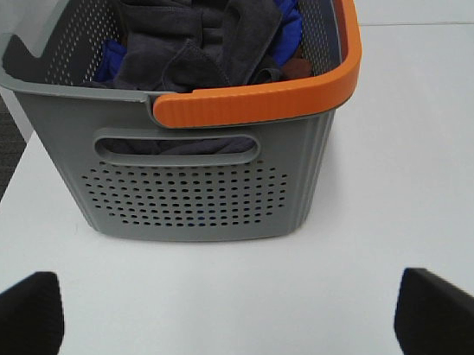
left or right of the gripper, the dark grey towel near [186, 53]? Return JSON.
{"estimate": "left"}
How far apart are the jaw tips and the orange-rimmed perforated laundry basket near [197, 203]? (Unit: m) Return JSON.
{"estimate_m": 0.246}
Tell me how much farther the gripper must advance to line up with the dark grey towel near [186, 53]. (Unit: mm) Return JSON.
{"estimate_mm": 354}
